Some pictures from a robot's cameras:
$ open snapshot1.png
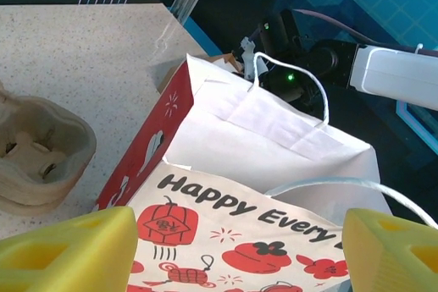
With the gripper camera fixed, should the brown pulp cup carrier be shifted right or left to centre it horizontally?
Right.
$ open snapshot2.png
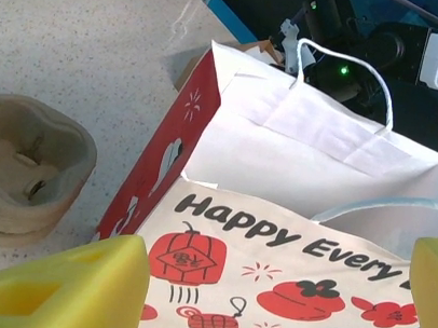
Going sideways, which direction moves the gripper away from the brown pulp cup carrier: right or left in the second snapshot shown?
Right.
